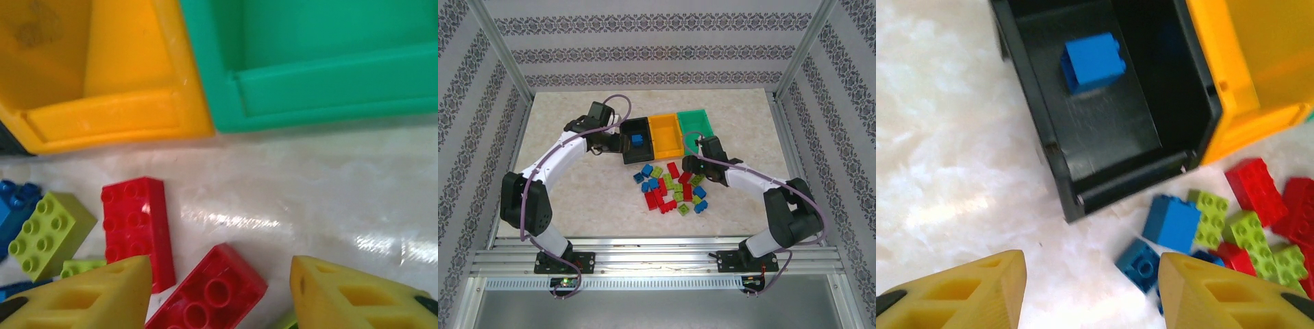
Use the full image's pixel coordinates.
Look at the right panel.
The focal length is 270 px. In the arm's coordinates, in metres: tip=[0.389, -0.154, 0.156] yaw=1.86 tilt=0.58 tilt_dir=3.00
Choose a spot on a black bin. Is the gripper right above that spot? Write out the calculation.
Black bin: at (1054, 158)
Where the gripper would land: (1048, 217)
Gap right in the picture ≈ -0.006 m (measured parallel to the ground, though from here the point appears right of the landing spot)
Gap up in the picture ≈ 0.043 m
Picture right, in the arm's axes = (cos(yaw), sin(yaw)) = (cos(1.86), sin(1.86)) = (-0.285, 0.958)
Picture up, in the arm's axes = (-sin(yaw), cos(yaw)) = (-0.958, -0.285)
Move = gap right × picture right + gap up × picture up = -0.006 × (-0.285, 0.958) + 0.043 × (-0.958, -0.285) = (-0.039, -0.018) m
Goal = tip + move = (0.389, -0.154) + (-0.039, -0.018) = (0.350, -0.172) m
Distance to move = √((-0.039)² + (-0.018)²) = 0.043 m
Lined up (within 0.02 m)? 0.043 ≥ 0.02, so no
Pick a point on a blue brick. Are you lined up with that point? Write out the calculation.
Blue brick: at (1139, 264)
Where the gripper would land: (1048, 217)
Gap right in the picture ≈ 0.074 m
Gap up in the picture ≈ -0.039 m
Picture right, in the arm's axes = (cos(yaw), sin(yaw)) = (cos(1.86), sin(1.86)) = (-0.285, 0.958)
Picture up, in the arm's axes = (-sin(yaw), cos(yaw)) = (-0.958, -0.285)
Move = gap right × picture right + gap up × picture up = 0.074 × (-0.285, 0.958) + (-0.039) × (-0.958, -0.285) = (0.016, 0.082) m
Goal = tip + move = (0.389, -0.154) + (0.016, 0.082) = (0.405, -0.072) m
Distance to move = √(0.016² + 0.082²) = 0.084 m
Lined up (within 0.02 m)? 0.084 ≥ 0.02, so no
